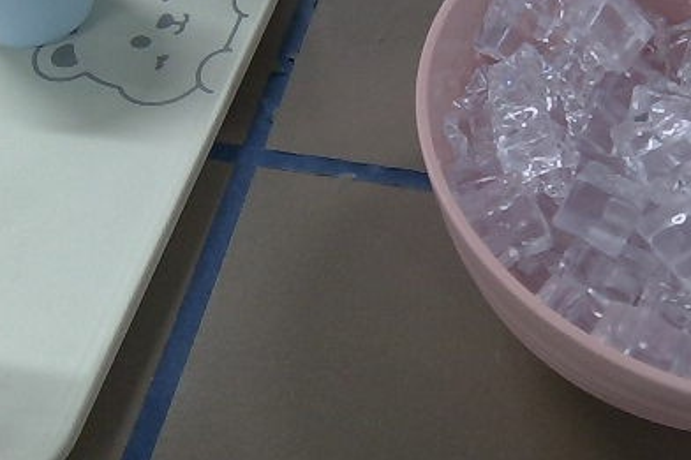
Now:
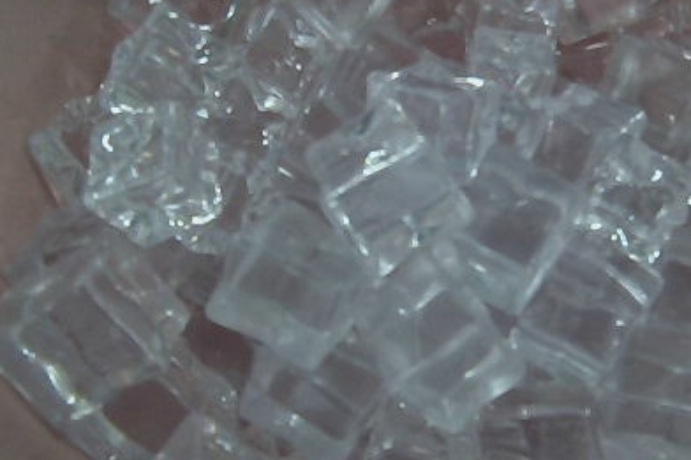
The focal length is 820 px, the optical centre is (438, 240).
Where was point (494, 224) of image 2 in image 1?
out of view
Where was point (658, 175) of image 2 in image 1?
out of view
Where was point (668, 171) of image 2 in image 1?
out of view
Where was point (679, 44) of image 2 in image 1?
out of view
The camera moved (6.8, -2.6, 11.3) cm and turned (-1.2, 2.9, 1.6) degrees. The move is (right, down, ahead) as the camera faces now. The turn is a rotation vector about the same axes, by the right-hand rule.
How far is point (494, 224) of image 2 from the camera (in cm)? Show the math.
In image 1: out of view, so can't triangulate
Depth ≈ 16.2 cm
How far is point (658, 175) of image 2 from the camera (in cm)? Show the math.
In image 1: out of view, so can't triangulate
Depth ≈ 17.3 cm
